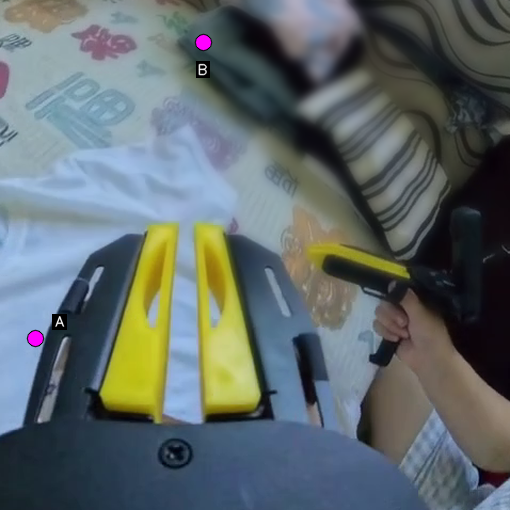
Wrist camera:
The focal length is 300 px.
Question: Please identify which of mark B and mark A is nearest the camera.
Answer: mark A

